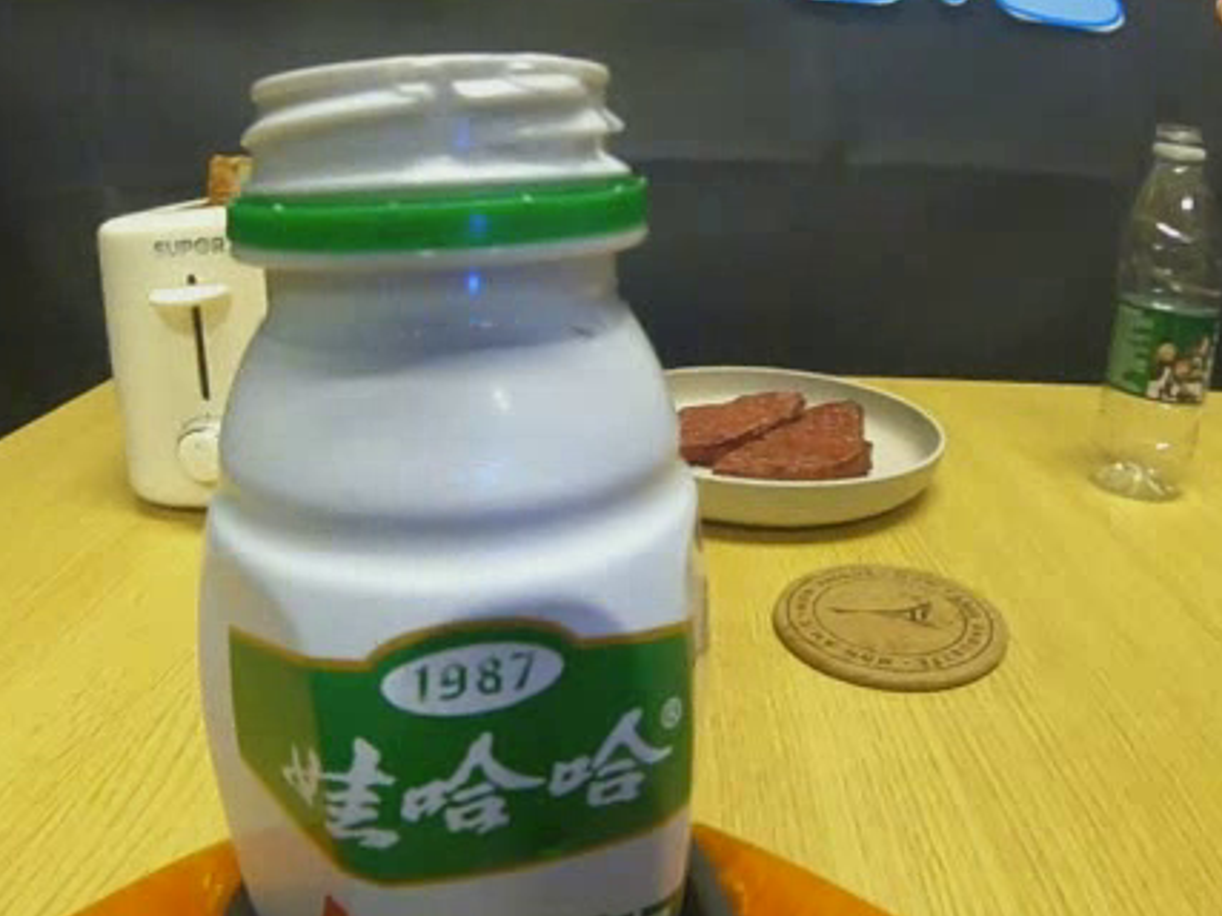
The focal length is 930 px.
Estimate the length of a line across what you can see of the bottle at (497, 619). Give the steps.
Real span ~ 5.1 cm
Endpoints: (198, 619), (699, 619)
Span in the image = 699 - 198 = 501 px
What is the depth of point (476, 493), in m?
0.080
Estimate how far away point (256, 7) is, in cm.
69.4
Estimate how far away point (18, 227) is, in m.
0.782
